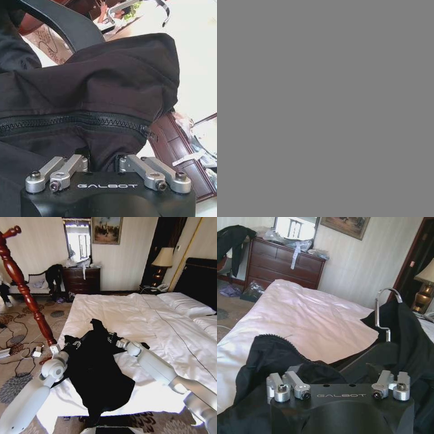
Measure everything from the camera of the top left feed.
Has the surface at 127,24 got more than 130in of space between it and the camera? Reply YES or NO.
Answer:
YES.
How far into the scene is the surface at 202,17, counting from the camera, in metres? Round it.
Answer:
Roughly 3.85m.
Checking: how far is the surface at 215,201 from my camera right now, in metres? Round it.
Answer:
Roughly 2.95m.
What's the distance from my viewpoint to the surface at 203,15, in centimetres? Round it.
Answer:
Roughly 386cm.
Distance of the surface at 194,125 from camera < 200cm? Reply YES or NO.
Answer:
NO.
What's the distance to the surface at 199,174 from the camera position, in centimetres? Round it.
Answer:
Roughly 267cm.
